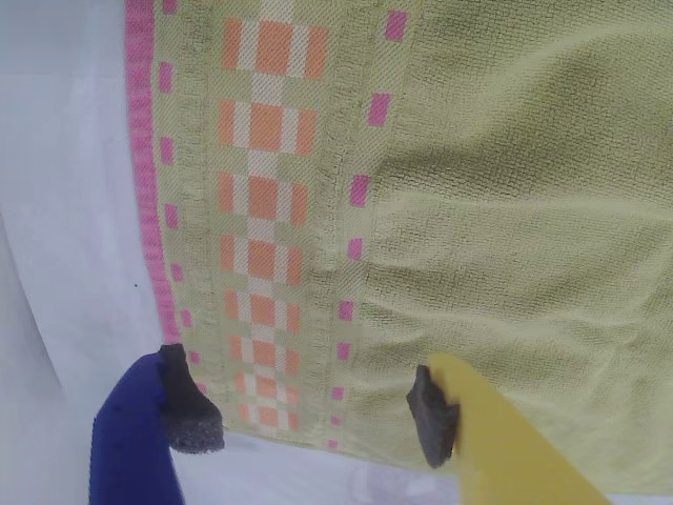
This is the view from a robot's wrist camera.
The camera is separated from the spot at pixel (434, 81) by 0.184 metres.
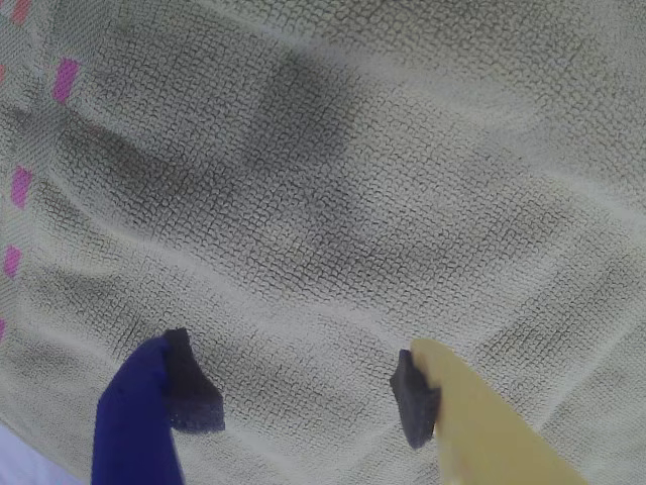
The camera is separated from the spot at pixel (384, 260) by 0.130 metres.
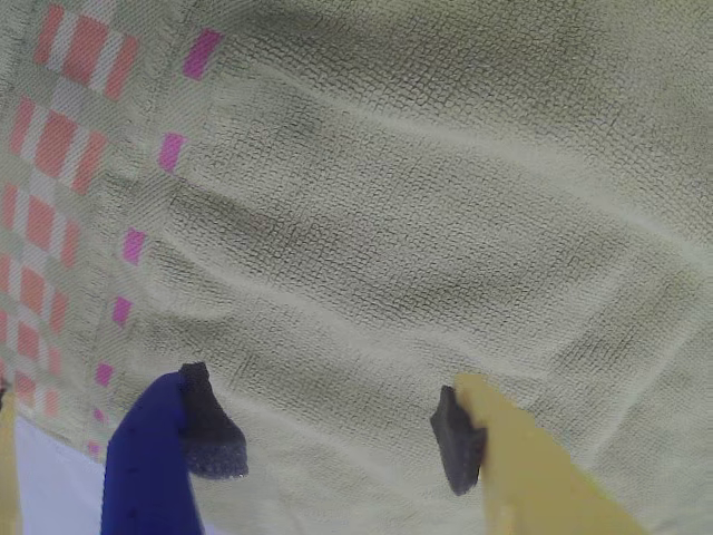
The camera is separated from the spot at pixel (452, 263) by 0.165 metres.
